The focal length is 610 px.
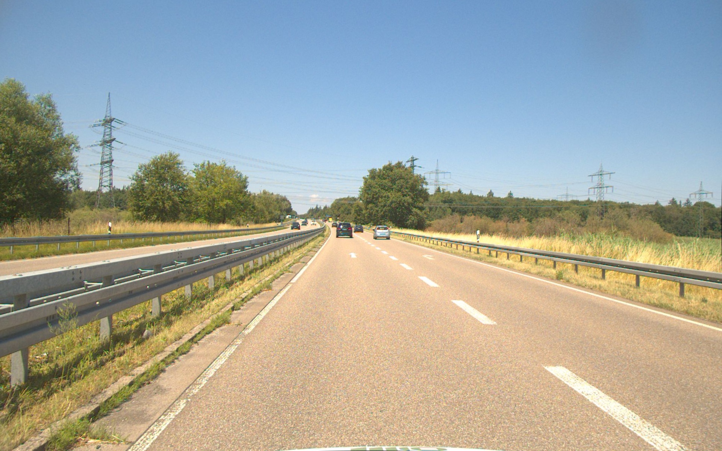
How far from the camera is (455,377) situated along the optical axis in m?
6.20

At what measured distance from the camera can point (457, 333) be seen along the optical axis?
878cm

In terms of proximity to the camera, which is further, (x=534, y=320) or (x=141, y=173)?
(x=141, y=173)

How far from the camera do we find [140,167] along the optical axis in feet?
253

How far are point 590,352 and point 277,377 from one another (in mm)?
3976

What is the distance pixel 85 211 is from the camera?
5968 cm

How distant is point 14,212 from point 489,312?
45.1 meters

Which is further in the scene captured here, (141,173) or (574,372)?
(141,173)

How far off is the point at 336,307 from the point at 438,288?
15.1 ft

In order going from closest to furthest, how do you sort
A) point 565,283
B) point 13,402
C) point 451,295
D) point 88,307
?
point 13,402, point 88,307, point 451,295, point 565,283

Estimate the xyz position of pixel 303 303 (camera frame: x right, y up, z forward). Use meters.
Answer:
(-1.24, -1.52, 11.88)

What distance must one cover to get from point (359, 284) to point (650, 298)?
6.91m

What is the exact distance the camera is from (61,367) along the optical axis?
598 cm

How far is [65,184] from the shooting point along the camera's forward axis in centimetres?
4750

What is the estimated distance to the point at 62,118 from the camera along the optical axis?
4546 cm

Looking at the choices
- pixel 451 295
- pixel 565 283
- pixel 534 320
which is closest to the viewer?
pixel 534 320

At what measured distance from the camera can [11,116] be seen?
4551 cm

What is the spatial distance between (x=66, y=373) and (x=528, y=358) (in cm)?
501

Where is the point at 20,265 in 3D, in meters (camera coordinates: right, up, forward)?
(-11.86, -1.42, 20.81)

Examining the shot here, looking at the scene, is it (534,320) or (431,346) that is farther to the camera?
(534,320)

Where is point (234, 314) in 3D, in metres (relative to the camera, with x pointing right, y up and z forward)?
(-2.23, -1.48, 10.17)

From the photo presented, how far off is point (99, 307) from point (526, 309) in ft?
25.6

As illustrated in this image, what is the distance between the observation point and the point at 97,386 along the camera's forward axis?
524cm
